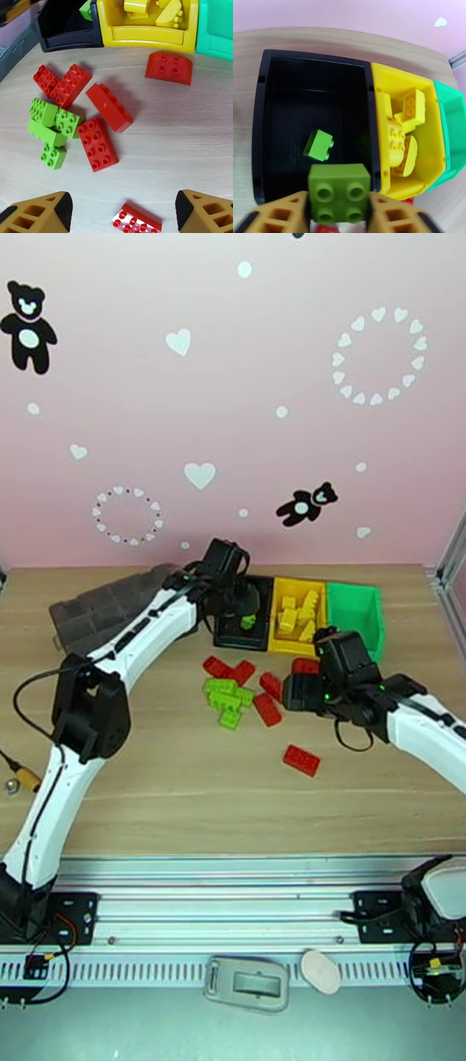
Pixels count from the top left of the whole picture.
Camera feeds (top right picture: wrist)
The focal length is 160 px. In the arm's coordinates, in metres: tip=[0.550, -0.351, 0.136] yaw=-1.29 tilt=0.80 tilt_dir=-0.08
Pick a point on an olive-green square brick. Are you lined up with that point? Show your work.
Olive-green square brick: at (340, 189)
Spot straight below the gripper: (340, 198)
Gap right in the picture ≈ -0.006 m
Gap up in the picture ≈ 0.008 m
Picture right, in the arm's axes = (cos(yaw), sin(yaw)) = (cos(-1.29), sin(-1.29)) = (0.277, -0.961)
Picture up, in the arm's axes = (-sin(yaw), cos(yaw)) = (0.961, 0.277)
Move = gap right × picture right + gap up × picture up = -0.006 × (0.277, -0.961) + 0.008 × (0.961, 0.277) = (0.006, 0.008) m
Goal = tip + move = (0.550, -0.351) + (0.006, 0.008) = (0.556, -0.343) m
Length of the move = √(0.006² + 0.008²) = 0.010 m
Lined up (within 0.02 m)? 0.010 < 0.02, so yes
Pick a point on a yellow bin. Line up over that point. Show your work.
Yellow bin: at (397, 75)
Spot straight below the gripper: (340, 198)
Gap right in the picture ≈ 0.092 m
Gap up in the picture ≈ 0.124 m
Picture right, in the arm's axes = (cos(yaw), sin(yaw)) = (cos(-1.29), sin(-1.29)) = (0.277, -0.961)
Picture up, in the arm's axes = (-sin(yaw), cos(yaw)) = (0.961, 0.277)
Move = gap right × picture right + gap up × picture up = 0.092 × (0.277, -0.961) + 0.124 × (0.961, 0.277) = (0.145, -0.054) m
Goal = tip + move = (0.550, -0.351) + (0.145, -0.054) = (0.695, -0.405) m
Length of the move = √(0.145² + (-0.054)²) = 0.155 m
Lined up before the move (within 0.02 m)? 0.155 ≥ 0.02, so no
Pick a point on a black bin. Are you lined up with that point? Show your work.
Black bin: at (258, 115)
Spot straight below the gripper: (340, 198)
Gap right in the picture ≈ -0.057 m
Gap up in the picture ≈ 0.058 m
Picture right, in the arm's axes = (cos(yaw), sin(yaw)) = (cos(-1.29), sin(-1.29)) = (0.277, -0.961)
Picture up, in the arm's axes = (-sin(yaw), cos(yaw)) = (0.961, 0.277)
Move = gap right × picture right + gap up × picture up = -0.057 × (0.277, -0.961) + 0.058 × (0.961, 0.277) = (0.040, 0.071) m
Goal = tip + move = (0.550, -0.351) + (0.040, 0.071) = (0.590, -0.280) m
Length of the move = √(0.040² + 0.071²) = 0.081 m
Lined up (within 0.02 m)? 0.081 ≥ 0.02, so no
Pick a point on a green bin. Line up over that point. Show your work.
Green bin: at (457, 115)
Spot straight below the gripper: (340, 198)
Gap right in the picture ≈ 0.289 m
Gap up in the picture ≈ 0.099 m
Picture right, in the arm's axes = (cos(yaw), sin(yaw)) = (cos(-1.29), sin(-1.29)) = (0.277, -0.961)
Picture up, in the arm's axes = (-sin(yaw), cos(yaw)) = (0.961, 0.277)
Move = gap right × picture right + gap up × picture up = 0.289 × (0.277, -0.961) + 0.099 × (0.961, 0.277) = (0.175, -0.250) m
Goal = tip + move = (0.550, -0.351) + (0.175, -0.250) = (0.725, -0.601) m
Length of the move = √(0.175² + (-0.250)²) = 0.305 m
Lined up before the move (within 0.02 m)? 0.305 ≥ 0.02, so no
